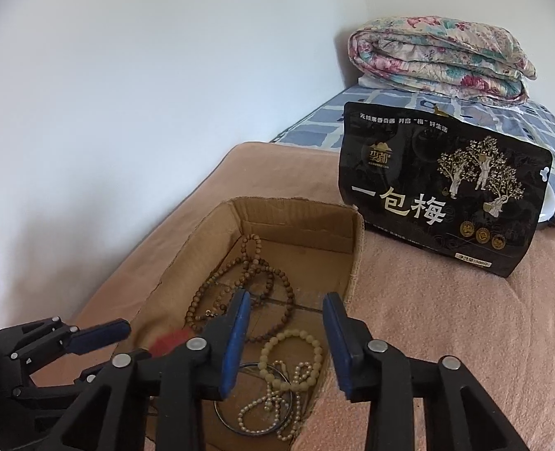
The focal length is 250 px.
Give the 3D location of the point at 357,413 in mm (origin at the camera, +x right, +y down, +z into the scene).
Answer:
(64, 152, 156)

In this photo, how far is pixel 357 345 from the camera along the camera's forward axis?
0.075 meters

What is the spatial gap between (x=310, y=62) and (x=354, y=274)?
2.420 ft

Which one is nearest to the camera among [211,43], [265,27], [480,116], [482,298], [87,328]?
[87,328]

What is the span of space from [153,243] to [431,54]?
1014 mm

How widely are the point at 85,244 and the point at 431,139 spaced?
1.573 ft

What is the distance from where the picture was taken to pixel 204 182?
0.474 metres

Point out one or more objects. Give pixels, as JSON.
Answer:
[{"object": "dark ring", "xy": [218, 413]}]

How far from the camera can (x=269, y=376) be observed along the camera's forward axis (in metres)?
0.188

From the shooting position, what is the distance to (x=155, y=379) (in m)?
0.064

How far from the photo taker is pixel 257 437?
0.153m

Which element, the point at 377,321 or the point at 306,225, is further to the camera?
the point at 306,225

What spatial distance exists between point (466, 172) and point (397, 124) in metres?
0.086

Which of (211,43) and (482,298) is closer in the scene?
(482,298)

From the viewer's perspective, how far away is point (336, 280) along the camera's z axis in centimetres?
25.7

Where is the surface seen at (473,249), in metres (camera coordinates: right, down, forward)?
(0.207, 0.024, 0.210)

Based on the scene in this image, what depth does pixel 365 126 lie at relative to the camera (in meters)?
0.249

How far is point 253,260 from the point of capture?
273 millimetres
